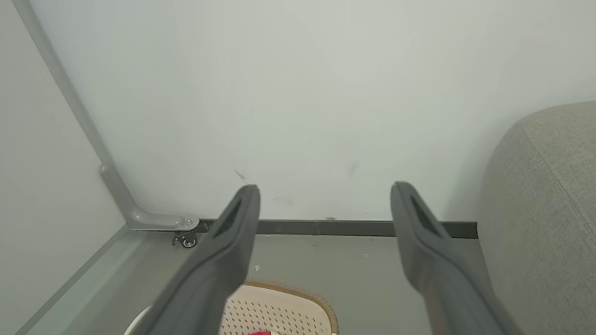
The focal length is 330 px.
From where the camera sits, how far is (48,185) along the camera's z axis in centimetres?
67.9

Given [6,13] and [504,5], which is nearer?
[504,5]

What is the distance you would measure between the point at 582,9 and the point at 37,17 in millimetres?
938

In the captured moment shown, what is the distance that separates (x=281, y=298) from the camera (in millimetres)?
503

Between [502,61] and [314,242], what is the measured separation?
1.705ft

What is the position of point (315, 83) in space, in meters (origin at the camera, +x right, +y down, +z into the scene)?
(0.033, -0.150, 0.590)

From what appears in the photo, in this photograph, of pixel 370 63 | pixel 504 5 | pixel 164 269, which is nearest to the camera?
pixel 504 5

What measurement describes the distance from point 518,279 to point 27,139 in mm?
843

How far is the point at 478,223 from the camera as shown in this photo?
21.56 inches

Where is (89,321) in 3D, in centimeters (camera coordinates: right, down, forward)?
(-44.9, 33.3, 70.6)

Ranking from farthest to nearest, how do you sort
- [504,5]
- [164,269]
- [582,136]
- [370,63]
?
[164,269] → [370,63] → [504,5] → [582,136]

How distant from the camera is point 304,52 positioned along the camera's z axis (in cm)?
56.6

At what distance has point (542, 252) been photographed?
309 mm

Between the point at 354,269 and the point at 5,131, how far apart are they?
72.1 cm

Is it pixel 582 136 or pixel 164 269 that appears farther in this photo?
pixel 164 269

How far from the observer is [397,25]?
1.649 feet

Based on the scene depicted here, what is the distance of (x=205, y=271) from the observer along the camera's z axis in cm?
7.5

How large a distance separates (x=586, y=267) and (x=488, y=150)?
351 millimetres

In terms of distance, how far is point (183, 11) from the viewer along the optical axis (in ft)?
1.92

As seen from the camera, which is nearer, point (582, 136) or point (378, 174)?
point (582, 136)

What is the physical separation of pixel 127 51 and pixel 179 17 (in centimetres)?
14.5

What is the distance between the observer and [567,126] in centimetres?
37.0

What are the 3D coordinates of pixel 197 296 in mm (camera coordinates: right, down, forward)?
(-21, 27, 70)
